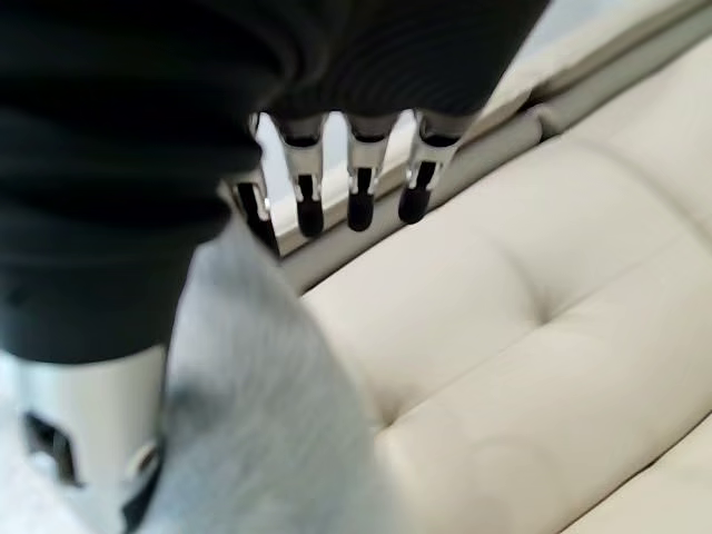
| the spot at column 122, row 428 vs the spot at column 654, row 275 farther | The spot at column 654, row 275. |
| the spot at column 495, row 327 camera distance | 15.4 in. |
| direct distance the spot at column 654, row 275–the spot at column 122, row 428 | 20.4 in. |
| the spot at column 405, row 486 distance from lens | 13.0 in. |
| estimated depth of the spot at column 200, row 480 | 3.3 in. |
